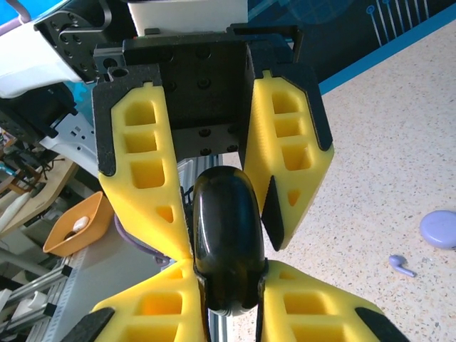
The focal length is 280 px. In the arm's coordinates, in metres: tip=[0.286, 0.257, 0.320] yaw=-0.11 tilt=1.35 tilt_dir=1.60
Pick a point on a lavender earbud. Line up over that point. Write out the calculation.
Lavender earbud: pixel (396, 260)
Spot straight below the gripper: (233, 277)
Gap right in the picture: about 0.057 m
Gap up in the picture: about 0.143 m
Picture right, in the arm's axes = (cos(yaw), sin(yaw)) = (cos(-0.11), sin(-0.11)) = (0.994, -0.110)
Picture up, in the arm's axes = (-sin(yaw), cos(yaw)) = (0.110, 0.994)
Move = gap right * picture right + gap up * picture up = 0.057 * (0.994, -0.110) + 0.143 * (0.110, 0.994) = (0.072, 0.136) m
New position = tip + move = (0.286, 0.257) + (0.072, 0.136) = (0.358, 0.393) m
Distance to move = sqrt(0.072^2 + 0.136^2) = 0.154 m
Lined up before moving (within 0.02 m)? 0.154 >= 0.02, so no
